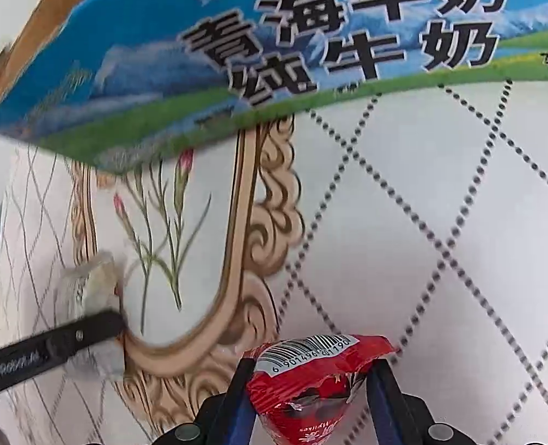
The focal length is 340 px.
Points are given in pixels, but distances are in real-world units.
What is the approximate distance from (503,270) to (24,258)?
45.7 cm

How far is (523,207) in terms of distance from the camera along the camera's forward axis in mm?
112

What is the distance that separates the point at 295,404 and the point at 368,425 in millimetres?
64

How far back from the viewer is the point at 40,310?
11.54 inches

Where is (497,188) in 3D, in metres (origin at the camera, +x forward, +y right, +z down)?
(0.118, 0.092, -0.018)

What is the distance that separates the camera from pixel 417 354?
0.119 meters

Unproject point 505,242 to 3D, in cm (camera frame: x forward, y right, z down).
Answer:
(11.2, 9.3, 0.5)

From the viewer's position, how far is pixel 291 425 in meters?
0.093

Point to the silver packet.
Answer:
(92,288)

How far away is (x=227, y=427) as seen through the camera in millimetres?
71

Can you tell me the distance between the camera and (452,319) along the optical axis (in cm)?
11.6

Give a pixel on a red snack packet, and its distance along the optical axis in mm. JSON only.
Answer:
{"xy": [315, 397], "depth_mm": 94}

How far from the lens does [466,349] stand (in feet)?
0.363

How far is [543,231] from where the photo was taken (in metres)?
0.106

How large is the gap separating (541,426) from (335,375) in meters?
0.101
